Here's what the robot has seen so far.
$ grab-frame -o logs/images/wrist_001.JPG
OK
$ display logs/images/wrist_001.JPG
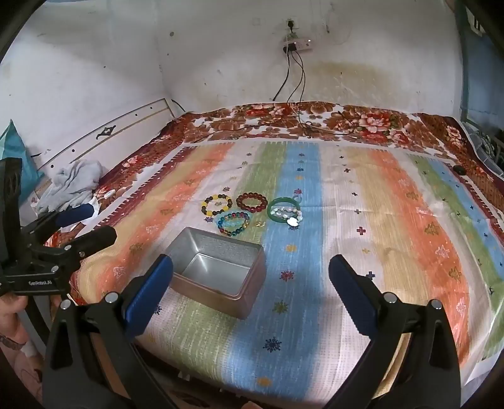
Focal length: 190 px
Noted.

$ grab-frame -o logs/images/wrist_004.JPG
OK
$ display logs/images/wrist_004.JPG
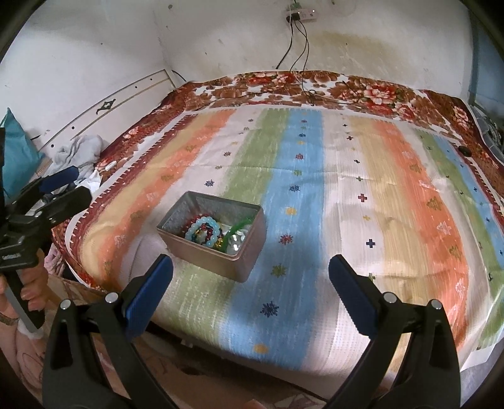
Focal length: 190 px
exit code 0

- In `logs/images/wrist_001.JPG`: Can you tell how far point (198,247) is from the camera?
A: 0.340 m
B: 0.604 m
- A
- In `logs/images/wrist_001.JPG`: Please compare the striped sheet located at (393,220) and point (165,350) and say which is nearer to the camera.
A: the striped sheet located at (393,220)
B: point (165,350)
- B
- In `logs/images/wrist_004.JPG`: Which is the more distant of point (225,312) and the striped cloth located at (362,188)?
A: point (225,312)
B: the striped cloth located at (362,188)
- B
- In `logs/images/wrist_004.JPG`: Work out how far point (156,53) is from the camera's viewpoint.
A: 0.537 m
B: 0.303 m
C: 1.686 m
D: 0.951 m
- D
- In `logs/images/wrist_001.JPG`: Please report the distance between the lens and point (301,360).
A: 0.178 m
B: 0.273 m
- A
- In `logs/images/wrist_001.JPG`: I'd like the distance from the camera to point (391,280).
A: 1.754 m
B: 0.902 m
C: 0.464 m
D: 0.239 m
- D
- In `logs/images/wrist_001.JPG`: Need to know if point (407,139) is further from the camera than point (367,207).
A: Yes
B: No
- A
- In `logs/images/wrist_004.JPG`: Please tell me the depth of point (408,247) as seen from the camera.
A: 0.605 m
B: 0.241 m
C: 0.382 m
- B
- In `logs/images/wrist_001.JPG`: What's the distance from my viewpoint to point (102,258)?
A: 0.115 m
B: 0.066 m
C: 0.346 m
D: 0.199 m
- C
